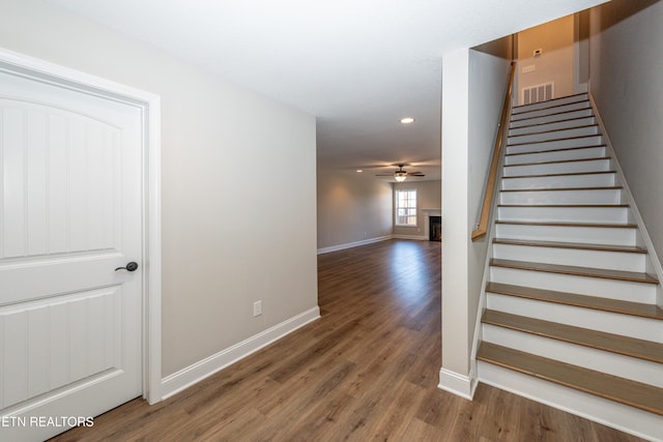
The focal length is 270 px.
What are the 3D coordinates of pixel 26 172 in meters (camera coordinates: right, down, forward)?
(-1.55, -0.25, 1.38)

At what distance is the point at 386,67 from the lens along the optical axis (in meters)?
2.06

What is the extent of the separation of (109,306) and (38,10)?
160 cm

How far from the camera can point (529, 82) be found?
18.1ft

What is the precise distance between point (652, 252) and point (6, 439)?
4.08 metres

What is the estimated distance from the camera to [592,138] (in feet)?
10.9

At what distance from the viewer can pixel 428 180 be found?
10.0 m

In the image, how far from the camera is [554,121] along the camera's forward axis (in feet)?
12.7

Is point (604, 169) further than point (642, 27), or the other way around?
point (604, 169)

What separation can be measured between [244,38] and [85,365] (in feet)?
7.14

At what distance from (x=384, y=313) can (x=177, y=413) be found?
87.5 inches

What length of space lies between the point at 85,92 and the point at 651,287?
148 inches

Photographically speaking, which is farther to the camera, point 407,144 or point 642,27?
point 407,144

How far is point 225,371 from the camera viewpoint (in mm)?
2137

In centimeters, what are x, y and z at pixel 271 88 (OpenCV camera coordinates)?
(-51, -114, 235)

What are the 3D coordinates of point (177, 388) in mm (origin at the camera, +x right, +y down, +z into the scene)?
(-1062, 1158, 1886)

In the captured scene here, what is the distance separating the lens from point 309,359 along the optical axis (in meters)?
2.29

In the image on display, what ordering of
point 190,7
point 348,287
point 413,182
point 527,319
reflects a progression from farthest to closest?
1. point 413,182
2. point 348,287
3. point 527,319
4. point 190,7

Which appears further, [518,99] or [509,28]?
[518,99]

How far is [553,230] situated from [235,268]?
2.88 metres

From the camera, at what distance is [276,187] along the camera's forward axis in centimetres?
262

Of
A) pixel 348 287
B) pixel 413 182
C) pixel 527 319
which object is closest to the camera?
pixel 527 319

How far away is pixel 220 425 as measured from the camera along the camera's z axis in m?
1.60
